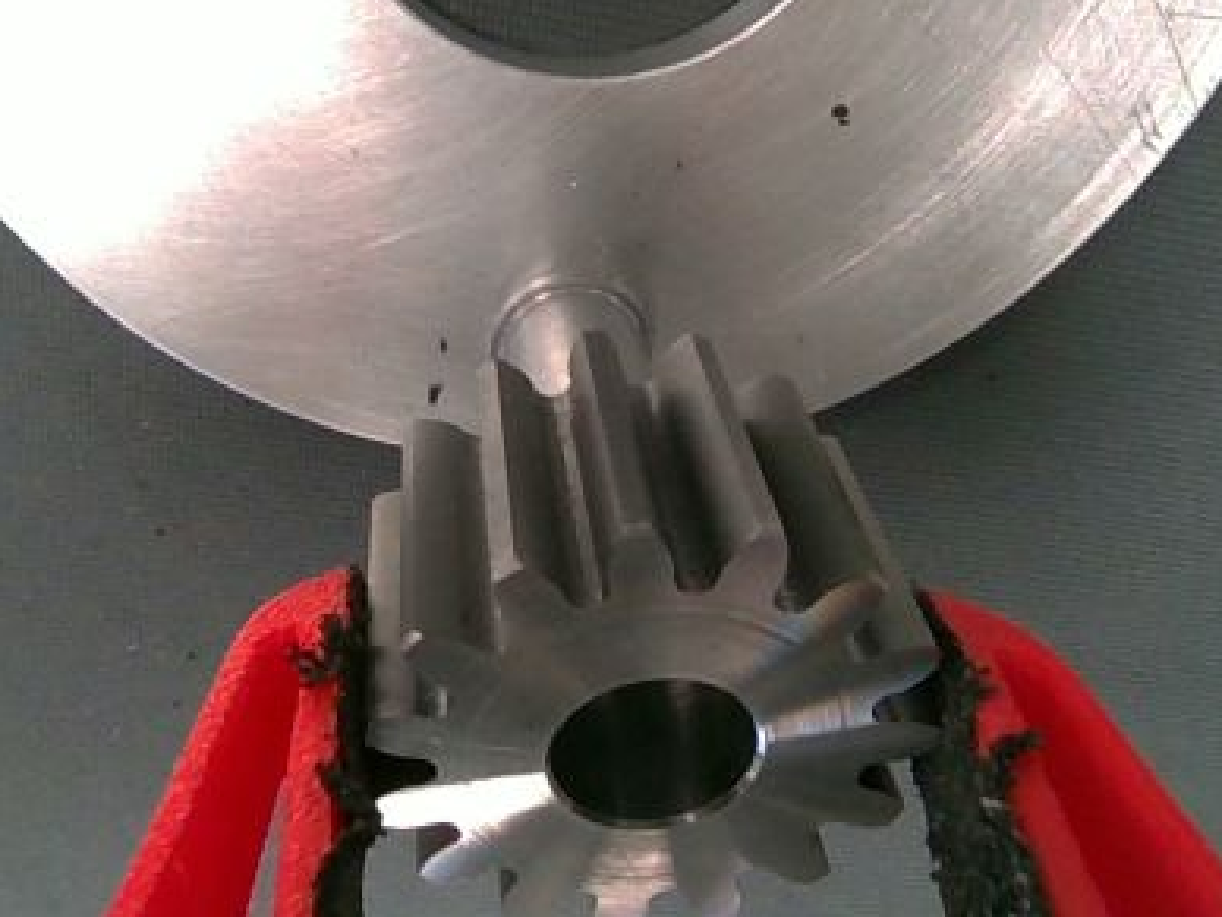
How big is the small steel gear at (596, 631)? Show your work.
Physical span ≈ 3.8 cm
Edge pixels: (377, 636), (925, 625)
Span in the image = √((925 - 377)² + (636 - 625)²) = 548 px
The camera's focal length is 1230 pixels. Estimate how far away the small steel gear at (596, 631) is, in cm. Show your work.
Depth = focal length · physical span / span in the image = 1230 · 3.8 / 548 = 8.5 cm
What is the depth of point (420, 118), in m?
0.116
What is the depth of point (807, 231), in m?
0.124
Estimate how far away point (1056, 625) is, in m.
0.163
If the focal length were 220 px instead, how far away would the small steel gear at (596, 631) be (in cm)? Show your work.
Depth = focal length · physical span / span in the image = 220 · 3.8 / 548 = 1.5 cm
